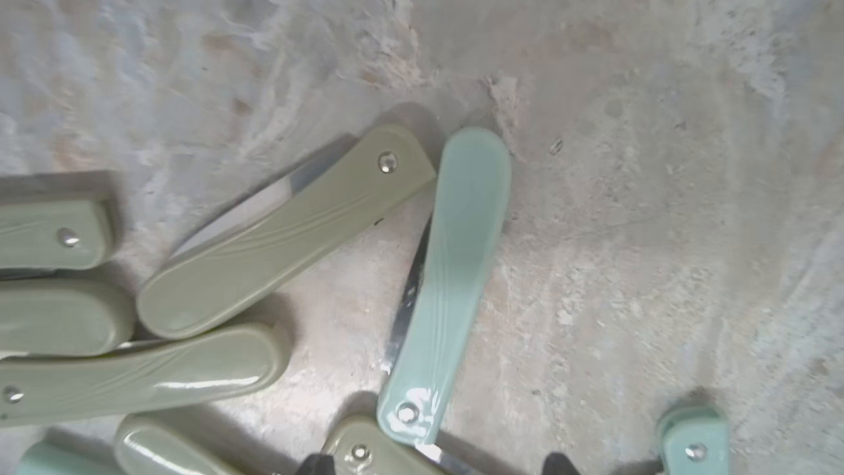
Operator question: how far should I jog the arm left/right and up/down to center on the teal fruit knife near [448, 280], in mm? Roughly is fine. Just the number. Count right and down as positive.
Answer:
(+3, -6)
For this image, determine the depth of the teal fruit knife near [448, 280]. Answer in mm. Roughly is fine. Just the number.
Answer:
144
